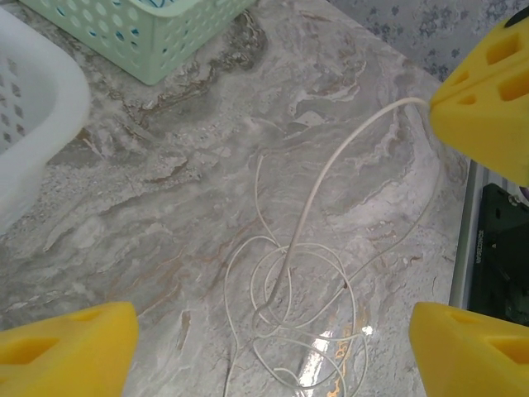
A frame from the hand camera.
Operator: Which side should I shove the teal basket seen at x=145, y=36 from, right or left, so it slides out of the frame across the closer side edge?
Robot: Right
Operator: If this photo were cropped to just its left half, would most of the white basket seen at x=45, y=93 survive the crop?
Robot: Yes
